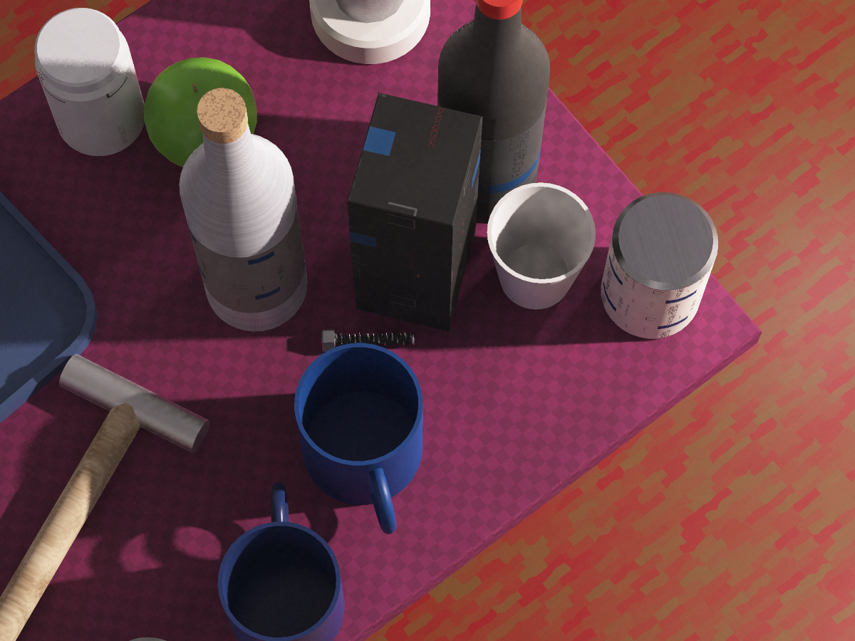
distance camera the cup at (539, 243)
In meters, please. Roughly 1.62 meters.
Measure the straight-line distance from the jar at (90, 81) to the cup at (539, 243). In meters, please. Roughly 0.35 meters.
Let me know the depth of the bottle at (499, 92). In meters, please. Roughly 1.44 meters.
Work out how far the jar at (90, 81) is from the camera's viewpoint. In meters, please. Roughly 1.54 meters.
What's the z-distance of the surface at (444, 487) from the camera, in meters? Roughly 1.56 meters.
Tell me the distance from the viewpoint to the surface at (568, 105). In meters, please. Roughly 2.65 meters.
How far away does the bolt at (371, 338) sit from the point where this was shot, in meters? Roughly 1.59 meters.
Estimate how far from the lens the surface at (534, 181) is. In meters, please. Roughly 1.61 meters.
